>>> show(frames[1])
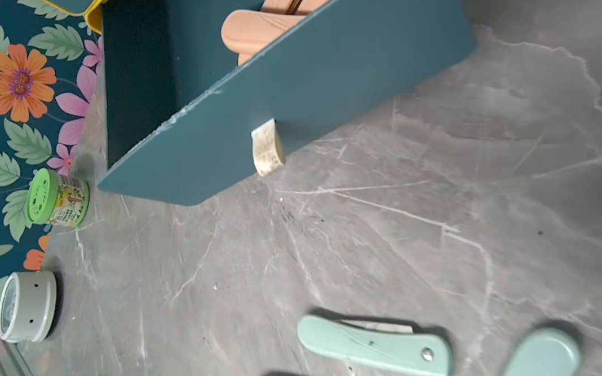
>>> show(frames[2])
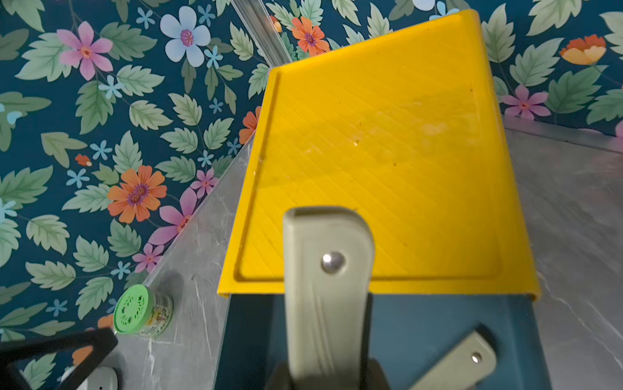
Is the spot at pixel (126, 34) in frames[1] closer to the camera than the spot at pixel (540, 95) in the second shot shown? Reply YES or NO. YES
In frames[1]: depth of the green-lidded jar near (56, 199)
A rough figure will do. 443 mm
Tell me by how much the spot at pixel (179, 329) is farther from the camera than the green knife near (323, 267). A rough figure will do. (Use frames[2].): 412 mm
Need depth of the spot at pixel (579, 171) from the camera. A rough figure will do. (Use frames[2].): 365 mm
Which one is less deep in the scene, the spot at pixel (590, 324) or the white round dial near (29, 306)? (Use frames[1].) the spot at pixel (590, 324)
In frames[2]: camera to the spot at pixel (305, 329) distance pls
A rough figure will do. 71 mm
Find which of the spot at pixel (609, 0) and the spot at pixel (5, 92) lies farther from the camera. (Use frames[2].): the spot at pixel (5, 92)
